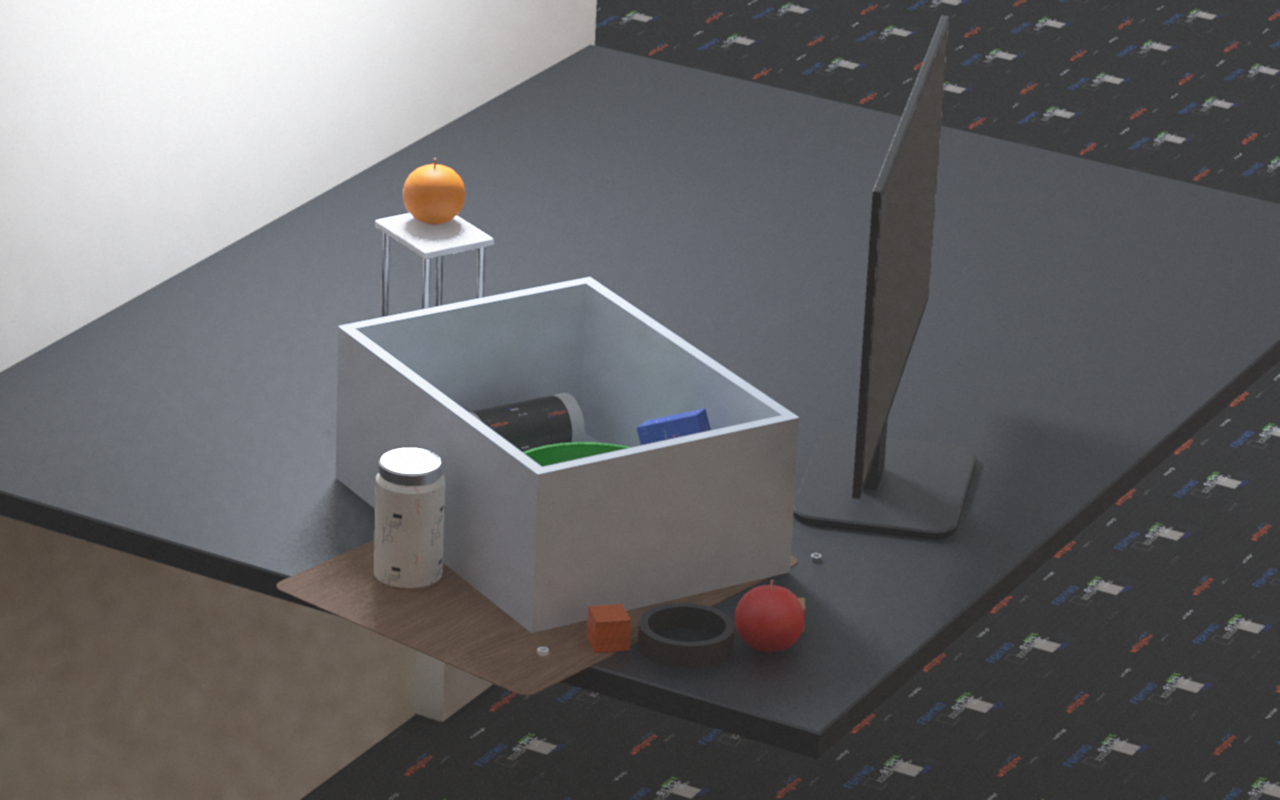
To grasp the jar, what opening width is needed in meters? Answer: 0.07 m
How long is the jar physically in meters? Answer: 0.14 m
